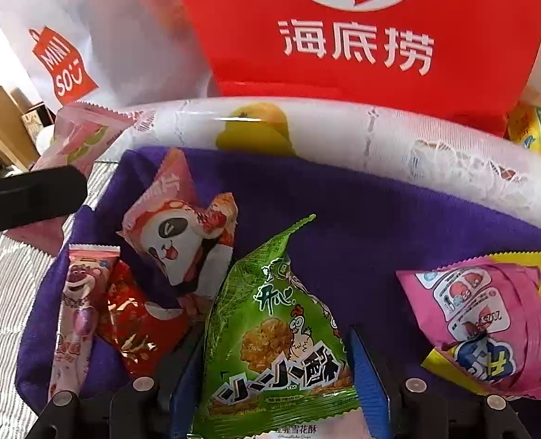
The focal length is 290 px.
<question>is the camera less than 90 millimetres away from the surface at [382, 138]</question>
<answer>no</answer>
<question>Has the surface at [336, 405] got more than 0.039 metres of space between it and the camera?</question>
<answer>yes</answer>
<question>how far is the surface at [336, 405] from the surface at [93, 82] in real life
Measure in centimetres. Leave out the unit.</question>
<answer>29.2</answer>
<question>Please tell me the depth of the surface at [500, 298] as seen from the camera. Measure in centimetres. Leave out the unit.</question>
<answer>8.2</answer>
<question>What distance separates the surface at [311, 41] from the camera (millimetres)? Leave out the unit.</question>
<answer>156</answer>
